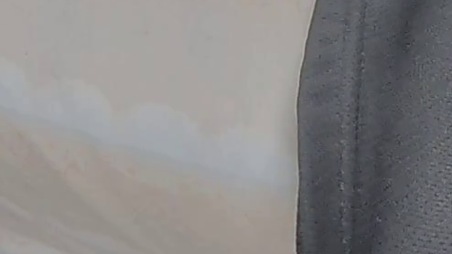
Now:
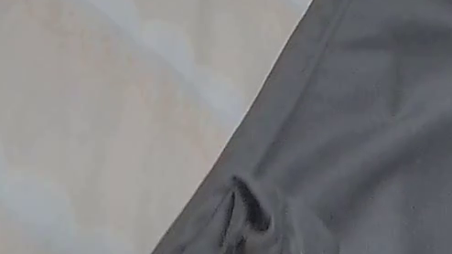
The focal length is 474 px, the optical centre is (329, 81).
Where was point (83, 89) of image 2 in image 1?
out of view
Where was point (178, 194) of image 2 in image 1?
out of view
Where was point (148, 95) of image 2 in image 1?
out of view
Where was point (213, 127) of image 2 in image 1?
out of view
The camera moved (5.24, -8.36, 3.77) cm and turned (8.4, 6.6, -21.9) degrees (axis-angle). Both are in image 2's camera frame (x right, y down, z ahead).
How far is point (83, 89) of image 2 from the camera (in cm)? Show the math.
Same point in image 1: out of view, so can't triangulate
Estimated depth ≈ 15.8 cm
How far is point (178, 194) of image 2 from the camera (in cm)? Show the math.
Same point in image 1: out of view, so can't triangulate
Estimated depth ≈ 15.9 cm
